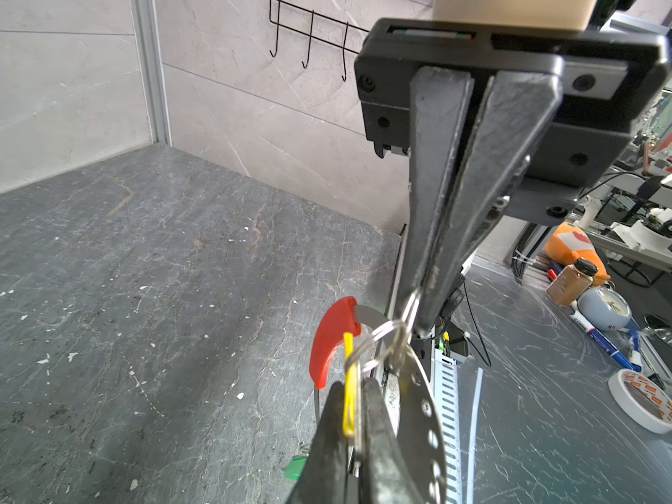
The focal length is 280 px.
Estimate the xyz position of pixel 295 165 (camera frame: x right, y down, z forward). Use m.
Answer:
(-0.107, -0.221, 0.767)

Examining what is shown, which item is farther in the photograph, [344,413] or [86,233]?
[86,233]

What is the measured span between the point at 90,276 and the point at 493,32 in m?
0.562

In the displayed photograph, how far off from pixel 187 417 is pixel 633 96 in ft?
1.412

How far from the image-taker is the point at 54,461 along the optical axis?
0.297 metres

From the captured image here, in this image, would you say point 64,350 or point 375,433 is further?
point 64,350

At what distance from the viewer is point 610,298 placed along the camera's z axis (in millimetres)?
567

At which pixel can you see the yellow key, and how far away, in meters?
(348, 405), 0.079 meters

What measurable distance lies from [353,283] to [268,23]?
0.556 metres

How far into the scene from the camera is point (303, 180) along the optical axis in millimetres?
784

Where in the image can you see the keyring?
[385,327]

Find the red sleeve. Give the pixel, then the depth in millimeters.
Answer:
[329,345], 148 millimeters

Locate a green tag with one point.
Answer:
[295,468]

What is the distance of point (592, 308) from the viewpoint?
0.570 metres

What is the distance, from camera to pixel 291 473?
305 mm

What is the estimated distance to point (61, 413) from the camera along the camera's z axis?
325mm

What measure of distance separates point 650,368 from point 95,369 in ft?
3.061

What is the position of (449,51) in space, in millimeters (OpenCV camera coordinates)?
(39, -64, 92)

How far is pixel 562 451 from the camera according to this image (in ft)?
1.261

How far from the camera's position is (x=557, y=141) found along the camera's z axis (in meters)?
0.100

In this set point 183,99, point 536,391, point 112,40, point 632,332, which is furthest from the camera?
point 183,99
